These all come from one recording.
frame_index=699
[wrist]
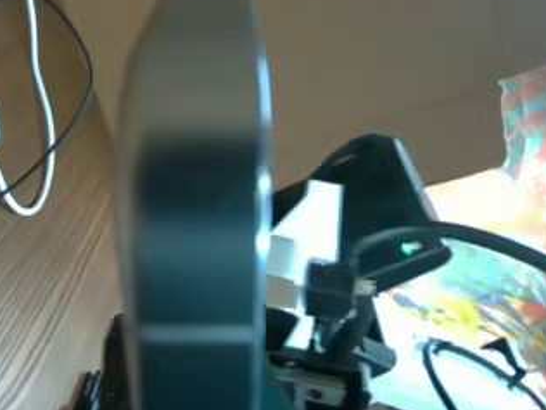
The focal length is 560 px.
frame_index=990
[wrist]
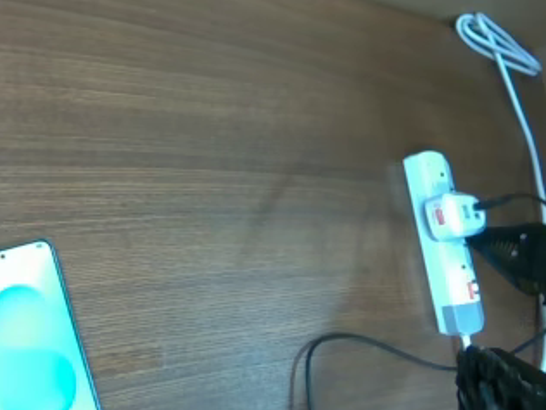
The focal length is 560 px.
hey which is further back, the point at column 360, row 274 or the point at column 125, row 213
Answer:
point at column 360, row 274
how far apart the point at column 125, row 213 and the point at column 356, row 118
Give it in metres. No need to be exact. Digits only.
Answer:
0.31
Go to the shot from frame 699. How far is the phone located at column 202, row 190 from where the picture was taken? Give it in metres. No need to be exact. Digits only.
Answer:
0.05
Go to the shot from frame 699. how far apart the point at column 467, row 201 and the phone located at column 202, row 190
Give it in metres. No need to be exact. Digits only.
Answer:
3.08
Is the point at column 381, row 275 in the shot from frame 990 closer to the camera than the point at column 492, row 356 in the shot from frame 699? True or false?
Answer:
False.
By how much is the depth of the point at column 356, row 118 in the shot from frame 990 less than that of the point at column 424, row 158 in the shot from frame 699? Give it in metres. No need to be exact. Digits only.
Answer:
0.38
